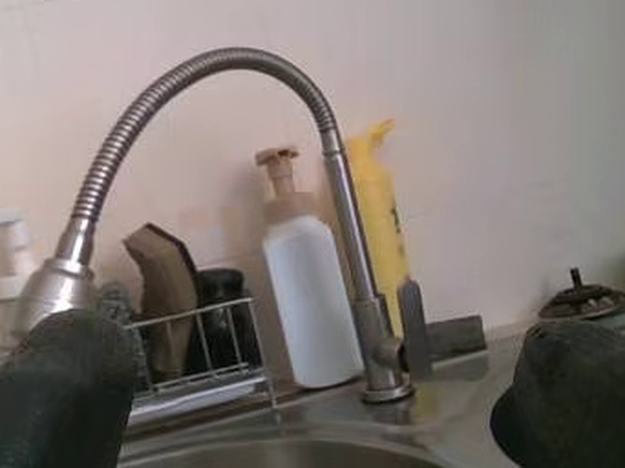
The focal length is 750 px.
| nearer item, point x=265, y=275 vs point x=240, y=441 | point x=240, y=441 |
| camera range to point x=609, y=428 | 79mm |
| point x=565, y=233 depth from viewpoint | 688mm |
| point x=121, y=0 distance from lens | 612mm |
| estimated 3D distance, point x=565, y=233 to point x=609, y=428 | 641mm |
